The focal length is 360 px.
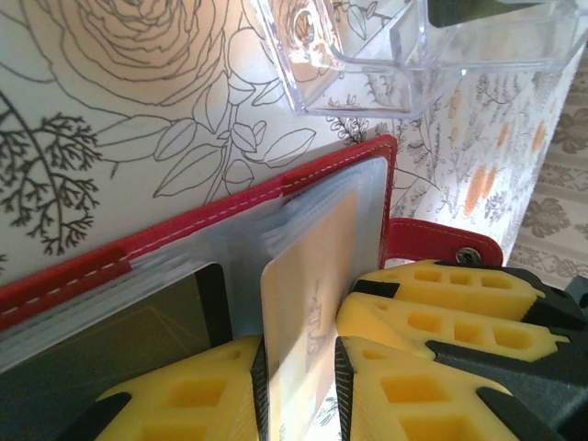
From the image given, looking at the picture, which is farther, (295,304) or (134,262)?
(295,304)

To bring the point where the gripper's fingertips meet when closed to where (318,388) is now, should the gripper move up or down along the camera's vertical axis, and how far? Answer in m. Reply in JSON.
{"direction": "down", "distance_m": 0.025}

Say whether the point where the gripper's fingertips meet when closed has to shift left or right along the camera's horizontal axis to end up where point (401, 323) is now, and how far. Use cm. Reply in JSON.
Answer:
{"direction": "right", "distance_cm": 2.9}

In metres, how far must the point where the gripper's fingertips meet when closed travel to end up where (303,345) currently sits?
0.012

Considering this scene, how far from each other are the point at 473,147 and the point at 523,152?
18.6 centimetres

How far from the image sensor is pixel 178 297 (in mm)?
79

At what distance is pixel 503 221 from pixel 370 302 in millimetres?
360

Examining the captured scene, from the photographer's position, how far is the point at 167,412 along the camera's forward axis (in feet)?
0.193

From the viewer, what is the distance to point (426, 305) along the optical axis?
116 mm

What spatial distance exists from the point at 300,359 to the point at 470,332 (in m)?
0.052

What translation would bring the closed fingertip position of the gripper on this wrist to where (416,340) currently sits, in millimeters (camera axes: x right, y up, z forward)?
(32, 1, 6)

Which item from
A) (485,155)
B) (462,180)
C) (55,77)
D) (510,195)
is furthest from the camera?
(510,195)

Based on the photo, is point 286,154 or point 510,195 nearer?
point 286,154

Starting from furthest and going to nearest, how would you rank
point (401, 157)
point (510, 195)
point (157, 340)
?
1. point (510, 195)
2. point (401, 157)
3. point (157, 340)

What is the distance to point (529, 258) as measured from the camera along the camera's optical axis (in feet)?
1.961

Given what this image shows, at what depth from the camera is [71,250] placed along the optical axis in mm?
62

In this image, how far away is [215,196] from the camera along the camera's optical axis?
8.2 centimetres

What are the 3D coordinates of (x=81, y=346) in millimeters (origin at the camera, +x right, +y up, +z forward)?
(-41, -24, 67)

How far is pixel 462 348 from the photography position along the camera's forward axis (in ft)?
0.314

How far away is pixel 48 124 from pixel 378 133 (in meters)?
0.103

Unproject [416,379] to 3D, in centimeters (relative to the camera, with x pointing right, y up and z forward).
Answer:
(2.3, -3.1, 7.0)

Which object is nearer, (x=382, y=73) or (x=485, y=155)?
(x=382, y=73)

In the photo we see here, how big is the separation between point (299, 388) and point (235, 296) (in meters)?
0.041

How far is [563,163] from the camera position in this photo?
0.557 m

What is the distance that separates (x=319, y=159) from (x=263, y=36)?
3.9cm

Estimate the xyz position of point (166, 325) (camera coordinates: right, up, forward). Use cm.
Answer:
(-2.9, -2.3, 7.9)

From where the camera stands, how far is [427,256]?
0.162 meters
